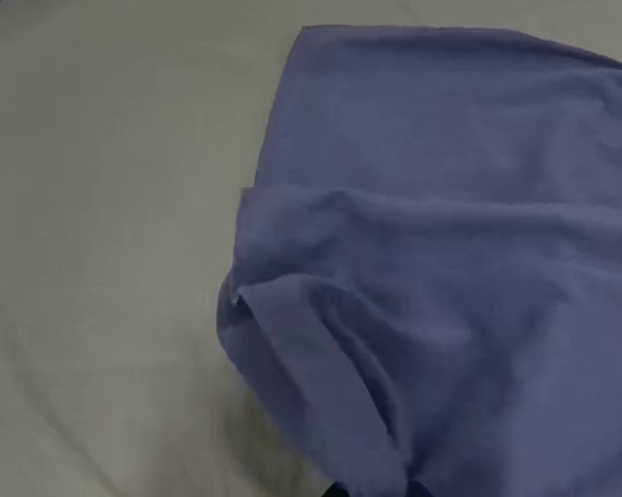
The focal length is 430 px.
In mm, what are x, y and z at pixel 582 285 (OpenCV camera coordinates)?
(110, 13, 152)

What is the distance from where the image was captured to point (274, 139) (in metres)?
0.219

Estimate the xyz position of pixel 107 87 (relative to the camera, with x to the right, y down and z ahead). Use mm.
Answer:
(-153, -122, 290)

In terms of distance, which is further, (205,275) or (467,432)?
(205,275)

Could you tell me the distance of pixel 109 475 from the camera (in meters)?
0.125

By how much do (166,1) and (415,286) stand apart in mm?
438

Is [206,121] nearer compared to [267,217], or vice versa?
[267,217]

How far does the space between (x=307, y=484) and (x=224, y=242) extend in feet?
0.334

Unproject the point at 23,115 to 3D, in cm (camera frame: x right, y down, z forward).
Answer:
(-22.8, -11.0, 29.0)

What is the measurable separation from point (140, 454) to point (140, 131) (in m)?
0.183

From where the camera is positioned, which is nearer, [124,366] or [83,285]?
[124,366]

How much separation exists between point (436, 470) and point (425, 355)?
0.041 m

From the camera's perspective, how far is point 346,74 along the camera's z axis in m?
0.248

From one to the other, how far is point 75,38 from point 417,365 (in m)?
0.467

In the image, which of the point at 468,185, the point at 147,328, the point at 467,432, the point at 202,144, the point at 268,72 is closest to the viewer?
the point at 467,432

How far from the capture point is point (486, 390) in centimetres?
13.7

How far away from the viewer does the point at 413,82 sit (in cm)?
23.8

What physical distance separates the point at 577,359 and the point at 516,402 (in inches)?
1.29

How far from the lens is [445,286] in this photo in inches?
6.28

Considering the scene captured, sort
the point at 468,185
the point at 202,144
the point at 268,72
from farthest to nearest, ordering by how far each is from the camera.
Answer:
the point at 268,72
the point at 202,144
the point at 468,185

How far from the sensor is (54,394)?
0.474 feet

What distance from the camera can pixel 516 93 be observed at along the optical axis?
22.7cm

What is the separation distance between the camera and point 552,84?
229 mm
